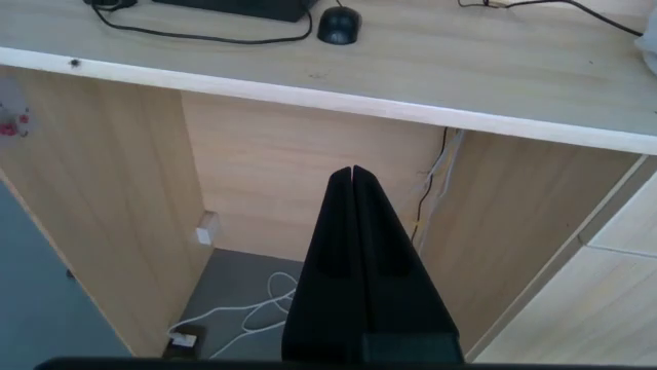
In this image, the depth of pixel <428, 227> is roughly 44 inches.
Of pixel <558, 241> and pixel <276, 346>, the lower depth value goes to pixel <558, 241>.
The distance from the camera to pixel <605, 182> is 16 inches.
Pixel <614, 271> and pixel <558, 241> sit about 3 inches from each other.
